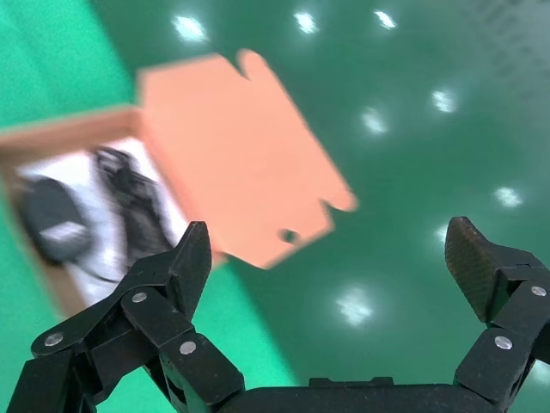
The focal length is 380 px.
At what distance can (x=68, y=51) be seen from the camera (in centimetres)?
56.0

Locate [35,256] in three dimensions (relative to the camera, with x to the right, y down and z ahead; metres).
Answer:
(-0.268, 0.057, 0.440)

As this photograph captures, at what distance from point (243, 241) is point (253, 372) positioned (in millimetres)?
175

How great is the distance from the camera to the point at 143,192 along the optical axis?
20.41 inches

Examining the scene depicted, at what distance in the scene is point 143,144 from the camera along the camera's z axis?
21.55 inches

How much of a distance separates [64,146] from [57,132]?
2.0cm

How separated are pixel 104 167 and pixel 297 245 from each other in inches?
11.53

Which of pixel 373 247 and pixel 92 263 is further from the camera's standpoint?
pixel 373 247

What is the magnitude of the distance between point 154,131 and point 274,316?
0.309 metres

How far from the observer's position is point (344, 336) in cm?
56.6

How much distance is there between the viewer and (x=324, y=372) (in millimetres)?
527

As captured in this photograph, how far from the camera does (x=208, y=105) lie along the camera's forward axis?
59.1cm

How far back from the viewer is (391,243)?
2.239ft

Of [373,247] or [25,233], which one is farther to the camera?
[373,247]

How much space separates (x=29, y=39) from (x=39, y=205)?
0.261 m

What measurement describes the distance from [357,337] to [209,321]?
0.236 meters

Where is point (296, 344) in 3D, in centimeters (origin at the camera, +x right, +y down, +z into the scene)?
(3.0, 19.6, 52.8)

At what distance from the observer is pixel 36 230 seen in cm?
43.9

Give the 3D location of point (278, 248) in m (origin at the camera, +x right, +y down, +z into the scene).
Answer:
(0.005, 0.062, 0.563)

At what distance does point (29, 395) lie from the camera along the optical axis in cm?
7.7
